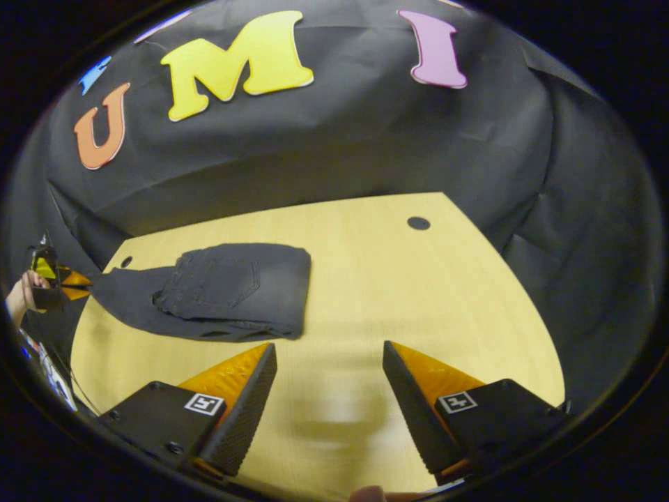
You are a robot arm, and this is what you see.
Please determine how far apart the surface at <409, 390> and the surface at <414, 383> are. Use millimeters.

5 mm

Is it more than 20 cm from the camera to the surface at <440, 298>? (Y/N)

Y

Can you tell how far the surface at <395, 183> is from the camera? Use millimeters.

579 mm

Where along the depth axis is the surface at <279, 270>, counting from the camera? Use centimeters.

36.5 cm

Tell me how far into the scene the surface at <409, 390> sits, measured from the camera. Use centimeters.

8.5 cm

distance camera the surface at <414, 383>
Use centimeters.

8.8 cm

